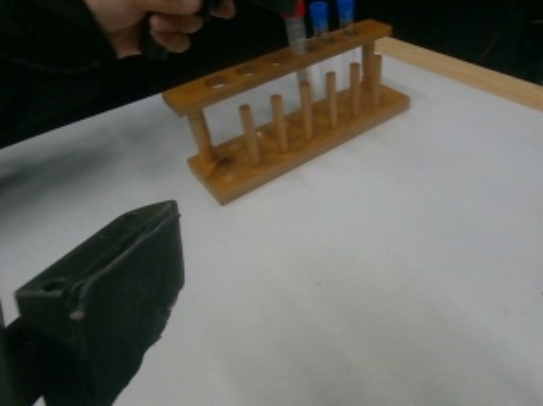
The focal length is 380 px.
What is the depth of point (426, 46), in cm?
148.2
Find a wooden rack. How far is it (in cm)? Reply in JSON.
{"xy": [232, 166], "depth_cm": 35.0}
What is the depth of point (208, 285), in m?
0.271
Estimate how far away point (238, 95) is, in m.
0.482
